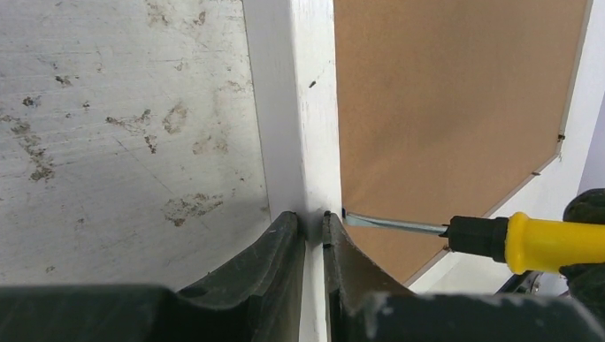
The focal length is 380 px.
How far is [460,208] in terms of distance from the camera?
0.843 feet

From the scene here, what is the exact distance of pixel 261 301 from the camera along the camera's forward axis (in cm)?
6.7

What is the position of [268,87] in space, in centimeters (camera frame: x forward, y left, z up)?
(13.4, 1.2, 2.9)

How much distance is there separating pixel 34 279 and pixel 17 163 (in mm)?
34

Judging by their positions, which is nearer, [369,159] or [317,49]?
[317,49]

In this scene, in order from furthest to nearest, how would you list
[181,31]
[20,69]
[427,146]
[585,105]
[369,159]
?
[585,105] → [427,146] → [369,159] → [181,31] → [20,69]

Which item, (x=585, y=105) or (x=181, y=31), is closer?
(x=181, y=31)

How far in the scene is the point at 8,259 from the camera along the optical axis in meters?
0.105

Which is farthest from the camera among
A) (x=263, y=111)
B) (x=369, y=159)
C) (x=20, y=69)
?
(x=369, y=159)

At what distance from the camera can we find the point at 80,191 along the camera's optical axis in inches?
4.44

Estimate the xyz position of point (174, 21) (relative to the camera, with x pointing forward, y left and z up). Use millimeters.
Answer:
(117, 38, 45)

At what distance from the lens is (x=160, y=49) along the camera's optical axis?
0.117m

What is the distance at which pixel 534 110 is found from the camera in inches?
11.73

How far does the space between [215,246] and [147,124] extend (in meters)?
0.054

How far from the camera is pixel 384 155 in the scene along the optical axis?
0.590ft

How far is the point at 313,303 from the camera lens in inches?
6.24

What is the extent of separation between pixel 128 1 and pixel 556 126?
1.260ft

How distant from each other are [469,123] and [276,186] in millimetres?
141

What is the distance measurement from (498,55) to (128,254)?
0.743 ft

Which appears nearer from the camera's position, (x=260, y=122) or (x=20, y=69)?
(x=20, y=69)

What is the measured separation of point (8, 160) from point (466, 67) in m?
0.204

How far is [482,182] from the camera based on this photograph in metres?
0.270

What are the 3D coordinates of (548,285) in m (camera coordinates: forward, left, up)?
(0.564, -0.382, -0.177)
